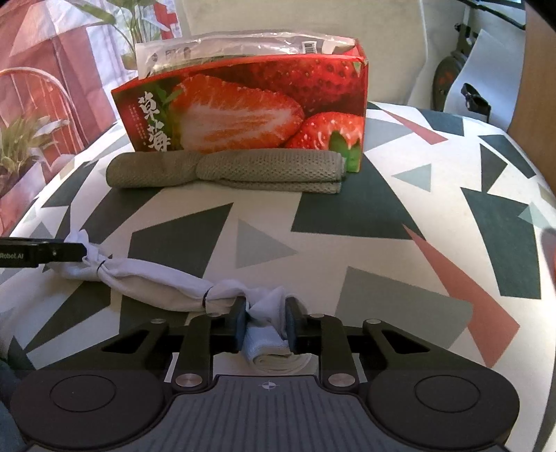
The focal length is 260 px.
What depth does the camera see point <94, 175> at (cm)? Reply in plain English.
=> The distance between the lens and point <94, 175> is 37.0 cm.
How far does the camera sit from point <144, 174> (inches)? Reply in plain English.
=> The camera is separated from point <144, 174> by 11.2 in.
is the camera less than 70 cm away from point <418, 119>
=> Yes
